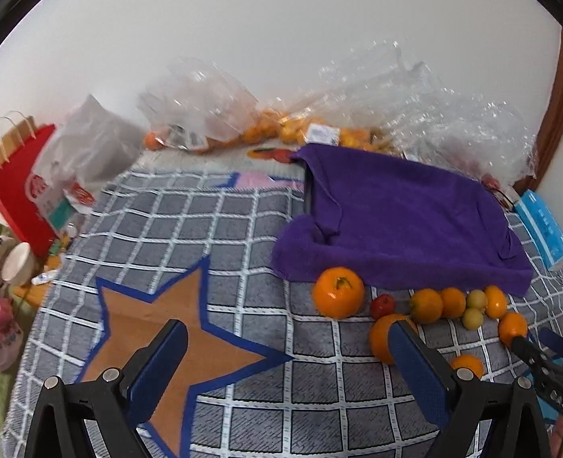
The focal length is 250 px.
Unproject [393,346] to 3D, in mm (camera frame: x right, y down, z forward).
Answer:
(52, 53, 96)

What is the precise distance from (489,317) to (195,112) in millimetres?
445

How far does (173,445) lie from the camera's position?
0.356 feet

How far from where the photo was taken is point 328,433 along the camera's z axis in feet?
0.405

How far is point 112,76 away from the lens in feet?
1.233

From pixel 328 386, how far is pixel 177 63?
1.274 feet

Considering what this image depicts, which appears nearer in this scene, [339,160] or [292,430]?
[292,430]

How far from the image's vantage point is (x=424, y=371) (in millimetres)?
67

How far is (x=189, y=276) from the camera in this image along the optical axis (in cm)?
21.5

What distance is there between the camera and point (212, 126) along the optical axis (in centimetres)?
33.2

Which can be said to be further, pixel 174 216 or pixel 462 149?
pixel 462 149

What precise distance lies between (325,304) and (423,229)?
0.185 metres

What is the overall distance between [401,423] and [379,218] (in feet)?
0.738

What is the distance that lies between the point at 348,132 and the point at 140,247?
1.170 ft

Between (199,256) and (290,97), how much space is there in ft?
1.047

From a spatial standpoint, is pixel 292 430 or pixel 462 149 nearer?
pixel 292 430

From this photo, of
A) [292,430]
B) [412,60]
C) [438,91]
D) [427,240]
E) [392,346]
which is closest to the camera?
[392,346]

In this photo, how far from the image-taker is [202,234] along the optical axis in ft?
0.835

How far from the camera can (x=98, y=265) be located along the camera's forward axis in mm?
211

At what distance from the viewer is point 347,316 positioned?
184 mm

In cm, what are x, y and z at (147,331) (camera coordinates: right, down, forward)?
(-11.4, 8.3, 17.2)

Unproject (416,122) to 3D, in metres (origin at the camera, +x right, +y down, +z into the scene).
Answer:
(0.227, -0.189, 0.350)

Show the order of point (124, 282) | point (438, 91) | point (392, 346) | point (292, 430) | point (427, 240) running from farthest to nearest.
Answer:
1. point (438, 91)
2. point (427, 240)
3. point (124, 282)
4. point (292, 430)
5. point (392, 346)
